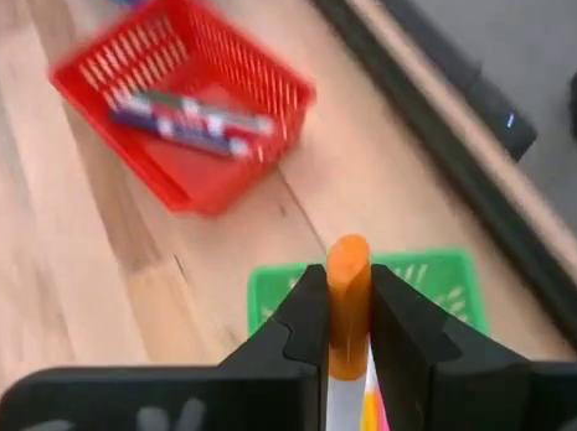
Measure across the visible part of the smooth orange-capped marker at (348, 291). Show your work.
Actual size ≈ 3.6 cm
Endpoints: (348, 235), (348, 379)
Size in pixels = 379 − 235 = 144 px
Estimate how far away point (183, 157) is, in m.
0.30
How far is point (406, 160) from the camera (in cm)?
28.5
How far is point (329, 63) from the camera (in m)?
0.32
